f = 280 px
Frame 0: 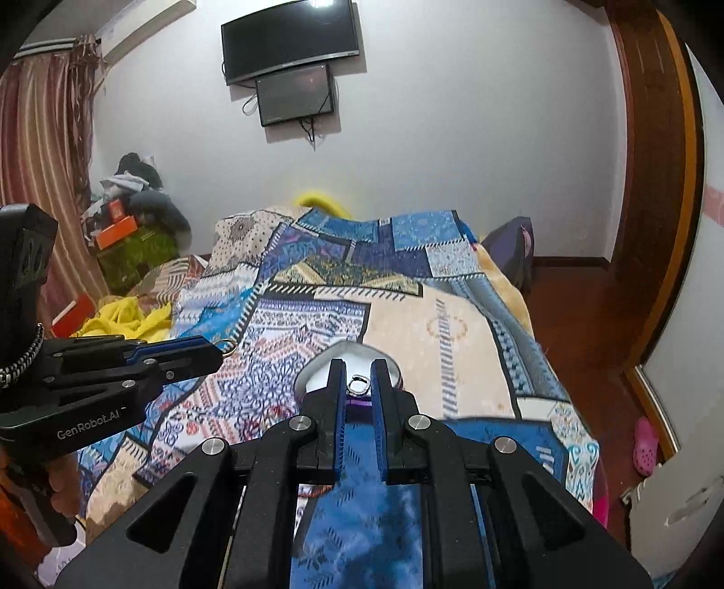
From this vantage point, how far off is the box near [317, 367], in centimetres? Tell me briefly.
From the lens, the box near [317, 367] is about 28.1cm away.
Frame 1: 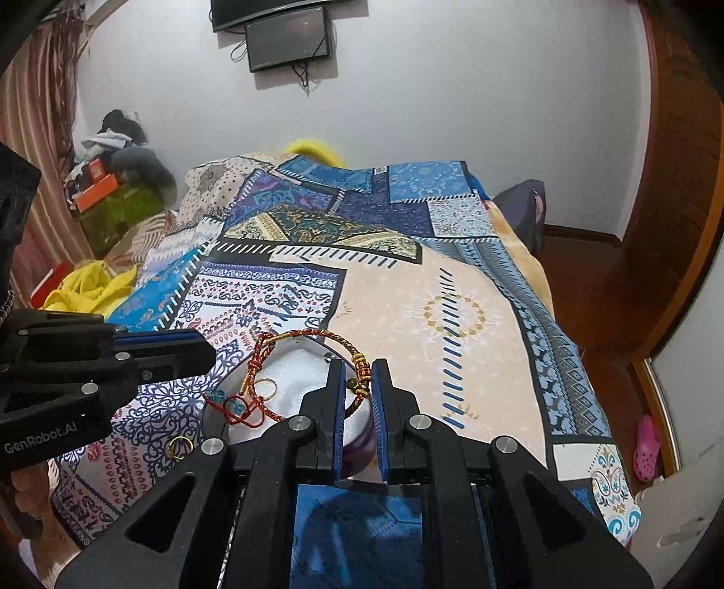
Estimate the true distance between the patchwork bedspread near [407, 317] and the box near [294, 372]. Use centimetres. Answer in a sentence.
The vector from the patchwork bedspread near [407, 317] to the box near [294, 372] has a length of 10.4cm.
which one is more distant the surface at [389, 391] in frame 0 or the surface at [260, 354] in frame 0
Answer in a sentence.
Of the pair the surface at [389, 391] in frame 0 and the surface at [260, 354] in frame 0, the one farther out is the surface at [260, 354] in frame 0.
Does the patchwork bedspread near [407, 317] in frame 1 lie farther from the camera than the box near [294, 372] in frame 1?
yep
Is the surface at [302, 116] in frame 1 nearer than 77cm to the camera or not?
nope
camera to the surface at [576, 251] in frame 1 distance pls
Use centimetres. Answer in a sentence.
The estimated depth of the surface at [576, 251] in frame 1 from the camera is 128.8cm.
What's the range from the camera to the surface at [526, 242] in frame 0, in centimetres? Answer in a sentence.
The surface at [526, 242] in frame 0 lies at roughly 121.6cm from the camera.
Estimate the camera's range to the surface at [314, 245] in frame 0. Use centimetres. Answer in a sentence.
The camera depth at the surface at [314, 245] in frame 0 is 71.7cm.
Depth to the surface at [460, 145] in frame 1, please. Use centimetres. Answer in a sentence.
As far as I can tell, the surface at [460, 145] in frame 1 is 116.2cm from the camera.
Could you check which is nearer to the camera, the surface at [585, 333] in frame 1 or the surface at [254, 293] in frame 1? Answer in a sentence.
Between the surface at [585, 333] in frame 1 and the surface at [254, 293] in frame 1, the one closer to the camera is the surface at [254, 293] in frame 1.
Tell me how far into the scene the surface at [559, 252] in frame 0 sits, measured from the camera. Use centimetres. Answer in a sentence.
Relative to the camera, the surface at [559, 252] in frame 0 sits at a depth of 149.2cm.
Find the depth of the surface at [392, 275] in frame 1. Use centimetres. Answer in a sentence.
The estimated depth of the surface at [392, 275] in frame 1 from the camera is 27.6cm.
